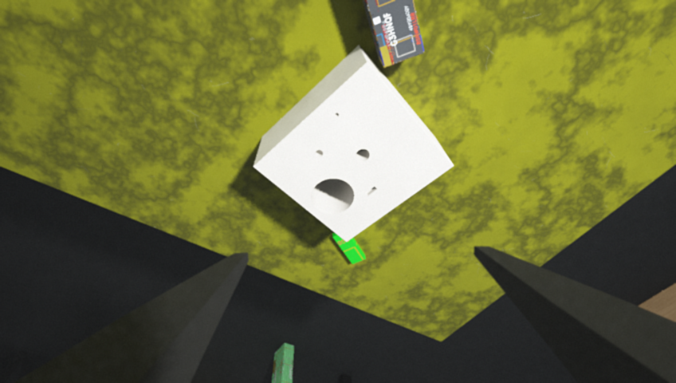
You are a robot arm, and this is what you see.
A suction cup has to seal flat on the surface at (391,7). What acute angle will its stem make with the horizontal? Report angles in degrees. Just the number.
90
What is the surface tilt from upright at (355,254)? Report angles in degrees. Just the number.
89
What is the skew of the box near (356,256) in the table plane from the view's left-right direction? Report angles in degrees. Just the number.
62
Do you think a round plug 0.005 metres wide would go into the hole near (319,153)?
yep
